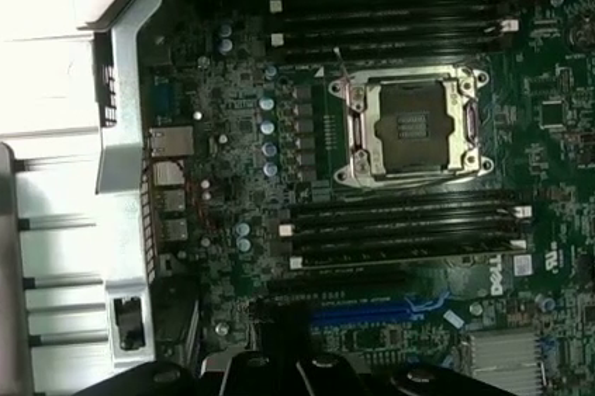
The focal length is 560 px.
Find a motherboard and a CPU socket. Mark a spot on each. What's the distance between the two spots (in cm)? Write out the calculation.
Motherboard: at (394, 162), depth ≈ 34.8 cm
CPU socket: at (412, 120), depth ≈ 34.8 cm
Difference across the image ≈ 2.9 cm
Depth difference = 34.8 - 34.8 = 0.0 cm
Straight-line distance = √(difference across the image² + depth difference²) = √(2.9² + 0.0²) = 2.9 cm
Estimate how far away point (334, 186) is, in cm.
35.0
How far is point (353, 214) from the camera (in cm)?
34.8
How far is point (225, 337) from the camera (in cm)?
35.4
